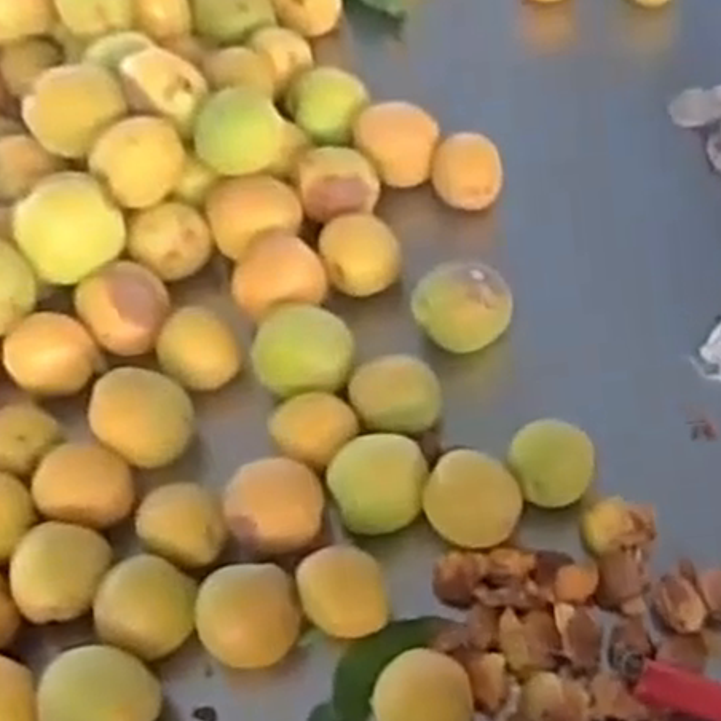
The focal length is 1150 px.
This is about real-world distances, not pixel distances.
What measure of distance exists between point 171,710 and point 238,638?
5.0 cm

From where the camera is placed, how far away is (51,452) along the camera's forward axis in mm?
543

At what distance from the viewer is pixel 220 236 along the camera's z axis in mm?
614

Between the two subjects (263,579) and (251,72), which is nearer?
(263,579)

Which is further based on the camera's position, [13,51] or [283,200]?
[13,51]

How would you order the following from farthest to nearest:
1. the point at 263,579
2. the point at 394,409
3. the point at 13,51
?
the point at 13,51 → the point at 394,409 → the point at 263,579

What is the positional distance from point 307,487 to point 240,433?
10.3cm

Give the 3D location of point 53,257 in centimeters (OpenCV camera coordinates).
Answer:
(-14.4, -4.6, 58.3)

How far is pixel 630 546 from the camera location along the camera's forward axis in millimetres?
508

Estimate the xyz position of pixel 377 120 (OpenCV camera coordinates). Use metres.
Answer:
(0.011, -0.127, 0.643)

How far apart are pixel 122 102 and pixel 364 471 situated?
0.233 m

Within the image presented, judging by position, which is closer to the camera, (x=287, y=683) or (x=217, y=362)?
(x=287, y=683)

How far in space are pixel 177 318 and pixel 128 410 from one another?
0.179 feet

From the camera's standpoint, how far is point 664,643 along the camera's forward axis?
48.4 cm

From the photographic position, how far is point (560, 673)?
1.588 ft

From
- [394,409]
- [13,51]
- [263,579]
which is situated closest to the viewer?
[263,579]

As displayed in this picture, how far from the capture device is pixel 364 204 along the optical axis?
62.0 cm

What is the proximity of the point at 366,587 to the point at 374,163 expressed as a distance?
9.74 inches

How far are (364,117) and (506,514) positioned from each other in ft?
0.805

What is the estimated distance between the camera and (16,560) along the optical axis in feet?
1.671

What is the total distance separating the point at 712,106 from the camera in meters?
0.663

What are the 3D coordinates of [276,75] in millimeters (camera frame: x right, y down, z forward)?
(-43, -153, 665)

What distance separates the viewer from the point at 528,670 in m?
0.481
